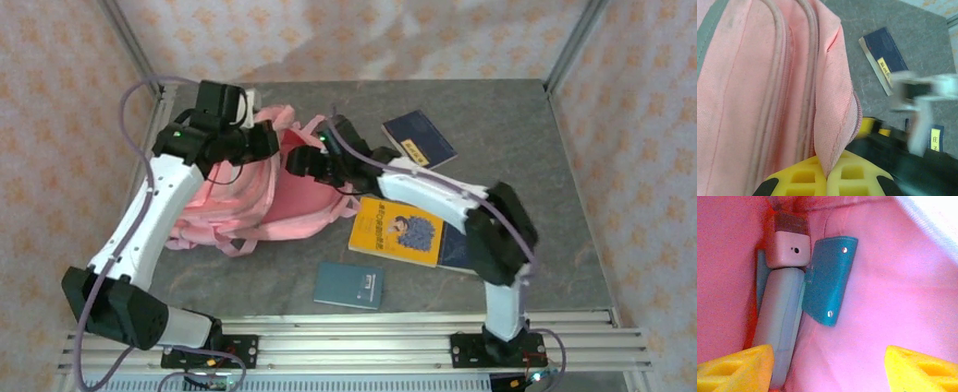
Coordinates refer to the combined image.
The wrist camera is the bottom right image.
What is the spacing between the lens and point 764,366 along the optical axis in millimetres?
81

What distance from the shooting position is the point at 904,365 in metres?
0.071

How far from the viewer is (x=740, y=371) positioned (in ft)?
0.205

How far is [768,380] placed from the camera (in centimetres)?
8.5

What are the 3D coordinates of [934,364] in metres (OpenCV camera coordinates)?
(0.047, 0.032, 0.070)

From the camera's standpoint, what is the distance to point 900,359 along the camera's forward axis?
2.94 inches

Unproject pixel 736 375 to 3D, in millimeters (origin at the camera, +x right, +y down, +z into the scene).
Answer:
(-35, 32, 60)

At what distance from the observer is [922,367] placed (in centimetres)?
7.0

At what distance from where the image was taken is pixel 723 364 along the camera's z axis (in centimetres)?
7.0

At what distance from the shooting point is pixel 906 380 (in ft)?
0.228

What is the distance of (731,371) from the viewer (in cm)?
7.2

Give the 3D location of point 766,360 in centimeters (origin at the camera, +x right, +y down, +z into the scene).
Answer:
(-3.3, 3.6, 8.4)
